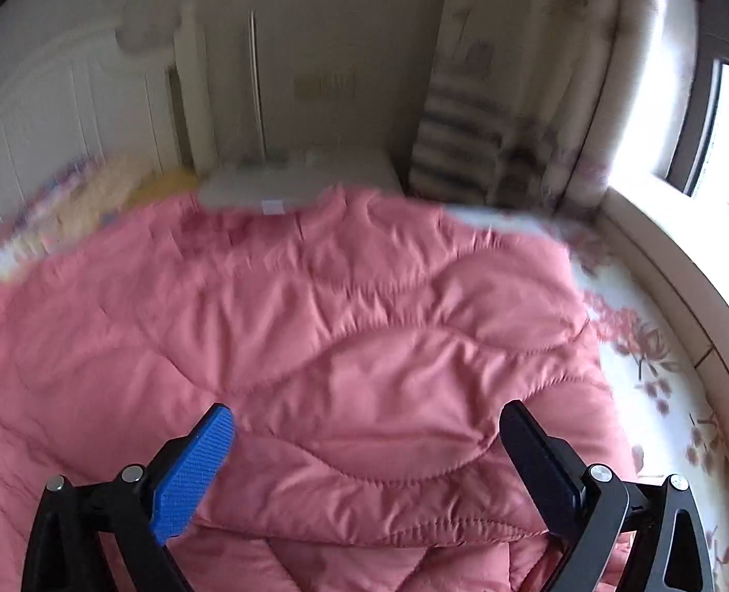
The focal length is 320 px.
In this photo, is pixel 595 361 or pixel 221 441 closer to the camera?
pixel 221 441

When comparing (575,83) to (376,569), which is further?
(575,83)

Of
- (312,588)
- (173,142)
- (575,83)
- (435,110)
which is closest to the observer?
(312,588)

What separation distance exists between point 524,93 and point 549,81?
0.052 metres

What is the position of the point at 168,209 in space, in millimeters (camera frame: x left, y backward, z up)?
(212, -293, 97)

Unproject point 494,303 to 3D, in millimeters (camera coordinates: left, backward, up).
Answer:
(-71, -165, -3)

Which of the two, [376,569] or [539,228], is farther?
[539,228]

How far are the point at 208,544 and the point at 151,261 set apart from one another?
0.769 ft

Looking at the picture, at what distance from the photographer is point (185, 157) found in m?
0.867

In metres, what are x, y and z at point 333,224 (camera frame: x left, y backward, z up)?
(0.025, -0.256, 0.058)

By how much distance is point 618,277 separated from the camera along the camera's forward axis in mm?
268

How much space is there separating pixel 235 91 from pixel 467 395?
103.0 centimetres

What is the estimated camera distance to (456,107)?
0.591 metres

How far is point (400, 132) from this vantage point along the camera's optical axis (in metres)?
0.920

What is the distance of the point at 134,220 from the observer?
0.281 metres

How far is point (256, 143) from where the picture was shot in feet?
2.924

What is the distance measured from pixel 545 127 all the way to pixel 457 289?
0.434 metres

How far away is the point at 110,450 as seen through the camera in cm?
11.4

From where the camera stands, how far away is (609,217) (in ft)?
1.014

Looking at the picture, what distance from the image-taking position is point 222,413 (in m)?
0.101

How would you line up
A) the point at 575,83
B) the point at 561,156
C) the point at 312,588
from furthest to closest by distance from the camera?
the point at 561,156 → the point at 575,83 → the point at 312,588

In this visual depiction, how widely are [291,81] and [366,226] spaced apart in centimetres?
82.5

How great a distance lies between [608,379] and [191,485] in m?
0.254
